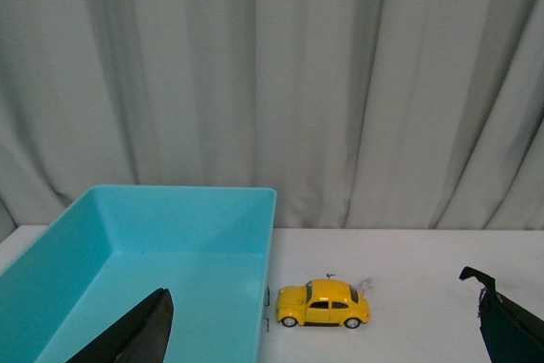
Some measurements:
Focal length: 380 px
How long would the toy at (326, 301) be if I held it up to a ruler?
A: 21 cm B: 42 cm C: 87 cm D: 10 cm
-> D
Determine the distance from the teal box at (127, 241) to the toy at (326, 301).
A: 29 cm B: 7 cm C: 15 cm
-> A
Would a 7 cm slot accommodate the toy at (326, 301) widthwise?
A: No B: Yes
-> B
